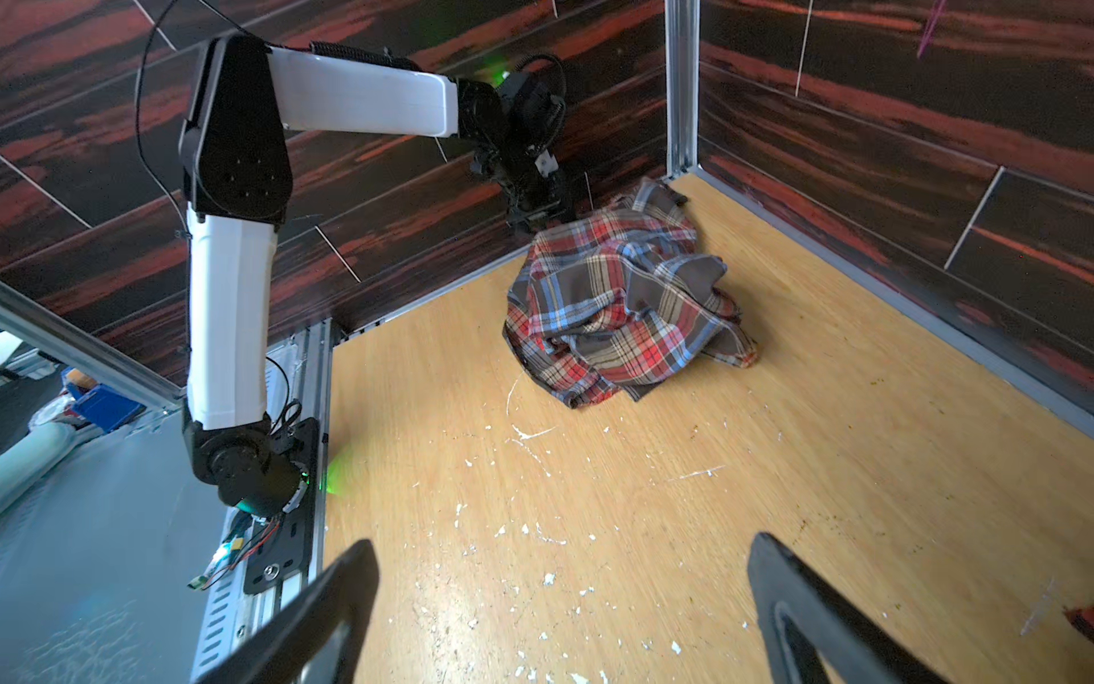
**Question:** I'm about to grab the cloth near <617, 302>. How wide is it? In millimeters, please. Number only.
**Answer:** 266

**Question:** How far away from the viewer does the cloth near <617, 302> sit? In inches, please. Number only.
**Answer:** 18

